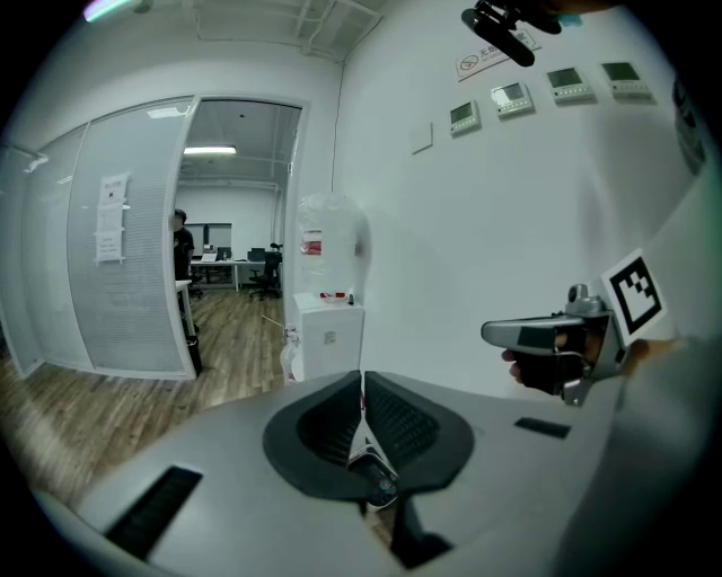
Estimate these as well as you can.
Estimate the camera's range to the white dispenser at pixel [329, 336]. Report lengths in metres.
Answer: 0.714m from the camera.
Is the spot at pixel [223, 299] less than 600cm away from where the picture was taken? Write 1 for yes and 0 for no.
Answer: 1
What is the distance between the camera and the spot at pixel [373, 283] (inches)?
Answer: That's 27.9in.
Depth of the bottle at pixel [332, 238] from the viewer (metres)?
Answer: The camera is 0.655m from the bottle at pixel [332, 238].
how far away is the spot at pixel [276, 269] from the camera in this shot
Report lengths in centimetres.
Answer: The camera is 356.5cm from the spot at pixel [276, 269].
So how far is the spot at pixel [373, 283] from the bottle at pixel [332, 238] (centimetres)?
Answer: That's roughly 25.0cm.
